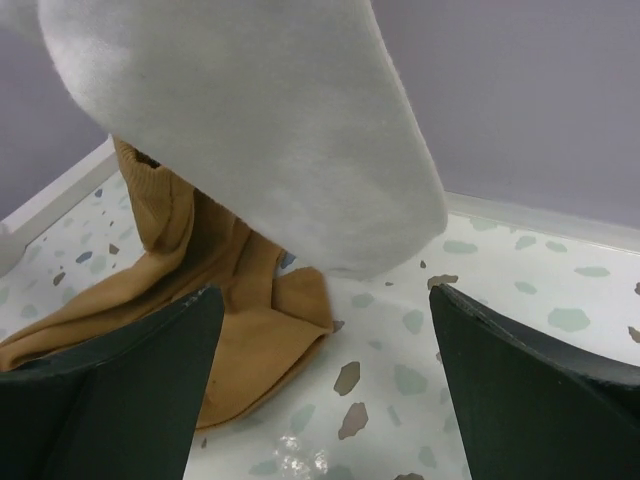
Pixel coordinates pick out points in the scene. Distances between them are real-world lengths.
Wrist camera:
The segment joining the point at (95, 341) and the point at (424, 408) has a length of 16.1 cm.
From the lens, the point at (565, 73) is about 20.6 cm away.
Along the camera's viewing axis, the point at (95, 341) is 9.1 cm out.
